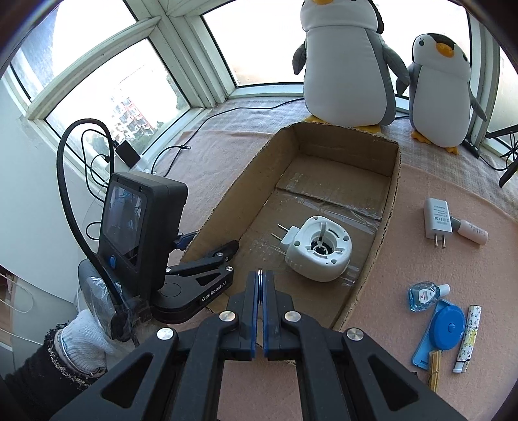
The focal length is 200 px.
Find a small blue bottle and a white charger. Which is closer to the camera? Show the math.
Small blue bottle: pixel (423, 294), depth: about 14.5 cm
White charger: pixel (319, 249), depth: about 18.7 cm
Depths: 14.5 < 18.7
Closer to the camera: small blue bottle
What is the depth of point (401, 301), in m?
0.164
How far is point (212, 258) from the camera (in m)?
0.197
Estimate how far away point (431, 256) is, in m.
0.171
